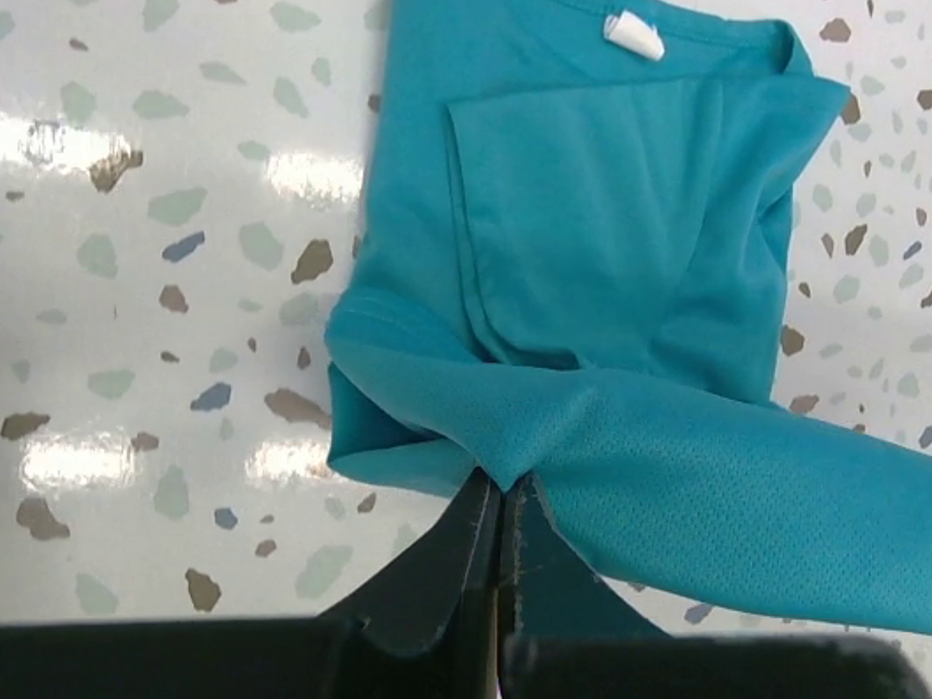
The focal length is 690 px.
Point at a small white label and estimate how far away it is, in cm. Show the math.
Position in the image: (624, 29)
Endpoints: (606, 19), (662, 48)
Size in the image = √((662 − 606)² + (48 − 19)²) = 63 px
Real size ≈ 2.9 cm
Distance = focal length × real size ÷ size in the image = 690 × 2.9 ÷ 63 = 31.8 cm
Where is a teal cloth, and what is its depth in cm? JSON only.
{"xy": [557, 312], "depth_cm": 30.7}
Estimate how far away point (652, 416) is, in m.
0.153
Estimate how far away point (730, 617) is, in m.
0.385
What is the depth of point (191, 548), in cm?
26.9
